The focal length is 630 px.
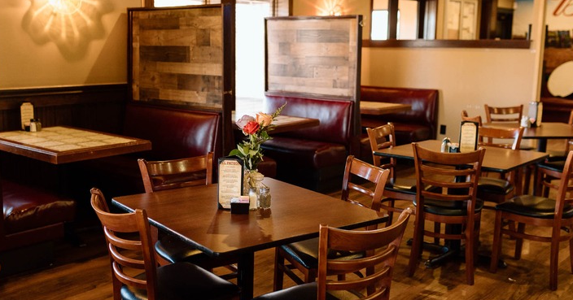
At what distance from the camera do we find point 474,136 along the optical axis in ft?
13.7

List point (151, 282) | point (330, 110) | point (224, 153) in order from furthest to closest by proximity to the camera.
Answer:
point (330, 110)
point (224, 153)
point (151, 282)

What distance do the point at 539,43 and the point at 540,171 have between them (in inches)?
95.2

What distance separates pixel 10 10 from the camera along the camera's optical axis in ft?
16.0

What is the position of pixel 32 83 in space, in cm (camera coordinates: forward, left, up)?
(508, 205, 54)

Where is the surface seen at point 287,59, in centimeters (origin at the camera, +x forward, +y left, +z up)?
(662, -1, 95)

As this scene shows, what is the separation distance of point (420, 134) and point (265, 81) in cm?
198

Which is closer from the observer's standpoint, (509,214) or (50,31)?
(509,214)

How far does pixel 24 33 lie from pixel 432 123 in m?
4.91

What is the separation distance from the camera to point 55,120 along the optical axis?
17.1 ft

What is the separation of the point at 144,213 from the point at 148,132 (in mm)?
3244

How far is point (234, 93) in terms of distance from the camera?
677 cm

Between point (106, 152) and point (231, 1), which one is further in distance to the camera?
point (231, 1)

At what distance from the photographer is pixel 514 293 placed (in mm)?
3770

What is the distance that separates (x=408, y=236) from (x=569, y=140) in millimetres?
2103

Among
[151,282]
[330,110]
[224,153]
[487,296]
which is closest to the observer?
[151,282]

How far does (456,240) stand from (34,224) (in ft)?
9.00

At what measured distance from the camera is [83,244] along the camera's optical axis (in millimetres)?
4439

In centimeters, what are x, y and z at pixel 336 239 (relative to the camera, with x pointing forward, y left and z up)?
(209, -17, -30)

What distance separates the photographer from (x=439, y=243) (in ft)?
15.3

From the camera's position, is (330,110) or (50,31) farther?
(330,110)

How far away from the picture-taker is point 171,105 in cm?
532

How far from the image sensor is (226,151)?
485 centimetres
